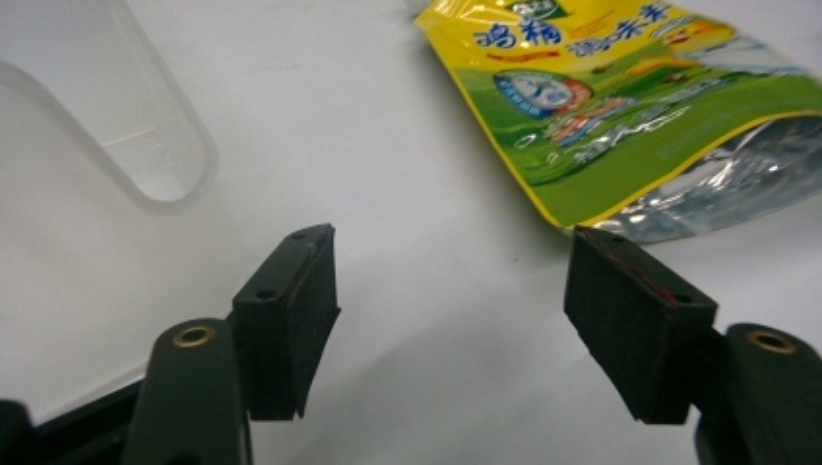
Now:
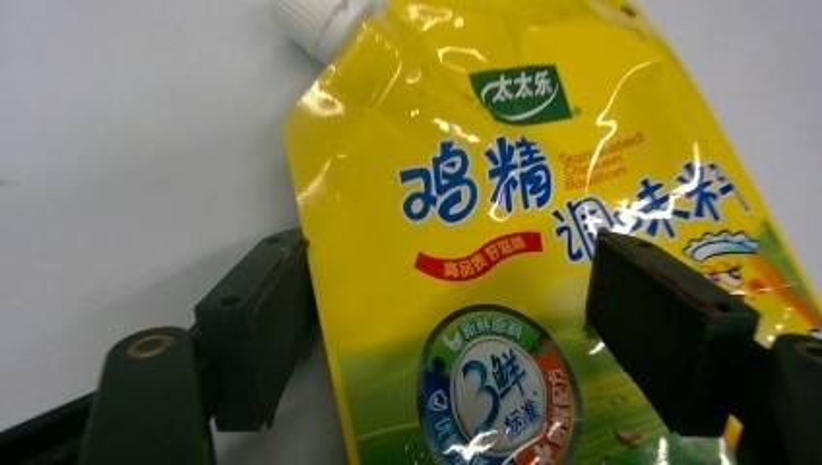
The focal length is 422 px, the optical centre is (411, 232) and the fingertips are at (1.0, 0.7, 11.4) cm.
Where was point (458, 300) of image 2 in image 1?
[512, 66]
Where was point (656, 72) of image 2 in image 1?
out of view
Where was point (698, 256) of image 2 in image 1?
[658, 35]
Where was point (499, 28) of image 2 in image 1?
out of view
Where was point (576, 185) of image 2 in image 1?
[578, 36]
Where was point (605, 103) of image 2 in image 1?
[589, 7]
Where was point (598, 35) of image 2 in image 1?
out of view
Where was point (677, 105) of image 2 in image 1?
out of view
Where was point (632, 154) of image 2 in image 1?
[609, 17]
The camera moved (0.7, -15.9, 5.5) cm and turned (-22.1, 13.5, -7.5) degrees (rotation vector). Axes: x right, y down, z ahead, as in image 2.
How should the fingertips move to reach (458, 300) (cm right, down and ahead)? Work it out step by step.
Match in image 1: (512, 66)
Lens distortion: small
Corrected for the turn = (512, 66) rotated by (22.1, -13.5, 7.5) degrees = (460, -143)
Disparity in y = -143 - 300 = -443 px
Pixels from centre = -143 - 232 = -375 px
Depth = (focal length × move down - pixels from centre × move ahead) / disparity = (422 × (-15.9) - (-375) × 5.5) / (-443) = (-6709.8 - (-2062.5)) / (-443) = -4647.3 / (-443) = 10.5 cm
Right of the camera = (x - centre x) × depth / focal length = (458 - 411) × 10.5 / 422 = 1.2 cm
Down from the camera = (y - centre y) × depth / focal length = (300 - 232) × 10.5 / 422 = 1.7 cm
Offset = (right, down, depth) - fingertips = (1.2, 1.7, 10.5) - (1.0, 0.7, 11.4) = (0.2, 1.0, -0.9) cm
Between the fingers? yes
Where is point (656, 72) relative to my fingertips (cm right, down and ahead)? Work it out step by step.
Match in image 1: out of view, so can't triangulate
Estimated depth ≈ 14.4 cm
Right of the camera = (x - centre x) × depth / focal length = (656 - 411) × 14.4 / 422 = 8.4 cm
Down from the camera = (y - centre y) × depth / focal length = (72 - 232) × 14.4 / 422 = -5.5 cm
Offset = (right, down, depth) - fingertips = (8.4, -5.5, 14.4) - (1.0, 0.7, 11.4) = (7.4, -6.2, 3.0) cm
Between the fingers? no
